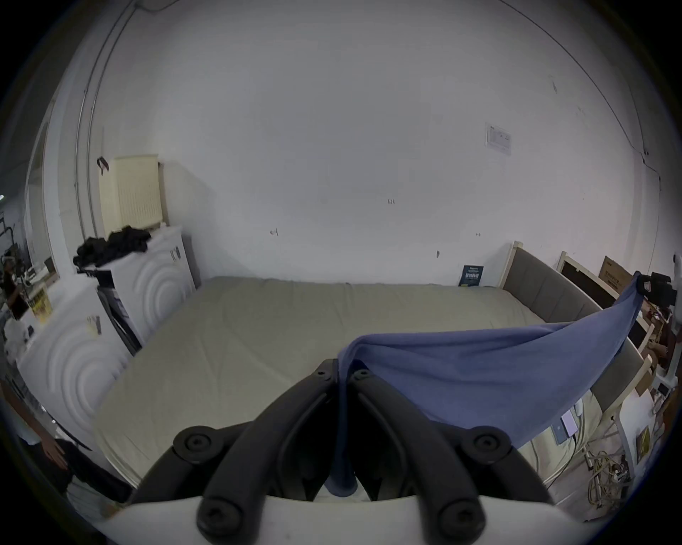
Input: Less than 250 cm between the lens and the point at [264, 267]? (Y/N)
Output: Y
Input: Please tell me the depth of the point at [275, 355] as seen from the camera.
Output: 65.5 cm
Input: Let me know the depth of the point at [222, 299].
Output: 91.4 cm
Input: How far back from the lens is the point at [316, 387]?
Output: 7.9 cm
